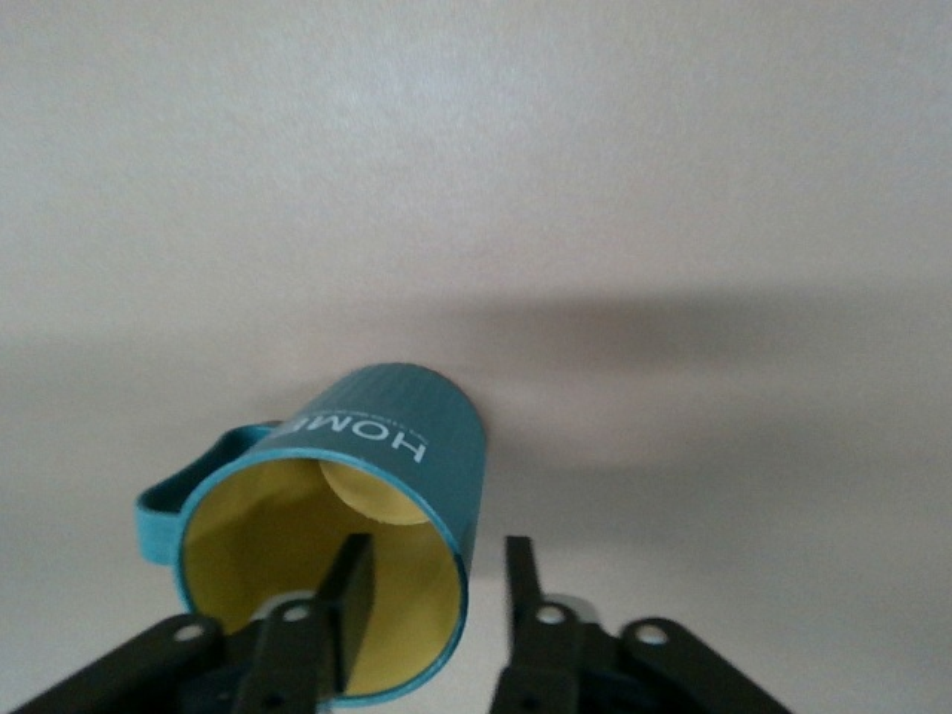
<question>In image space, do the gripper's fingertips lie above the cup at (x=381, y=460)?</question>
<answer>no</answer>
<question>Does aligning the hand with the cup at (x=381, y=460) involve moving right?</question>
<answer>no</answer>
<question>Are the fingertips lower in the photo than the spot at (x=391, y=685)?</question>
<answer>no</answer>
